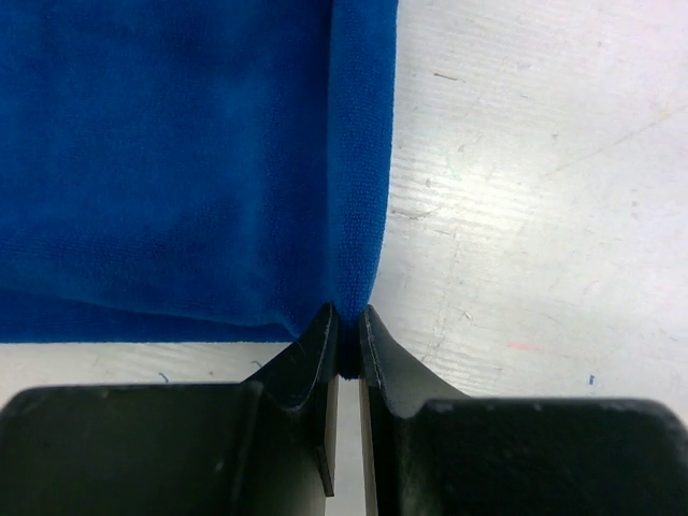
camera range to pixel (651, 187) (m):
0.179
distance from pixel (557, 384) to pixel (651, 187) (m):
0.093
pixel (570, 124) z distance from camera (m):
0.176
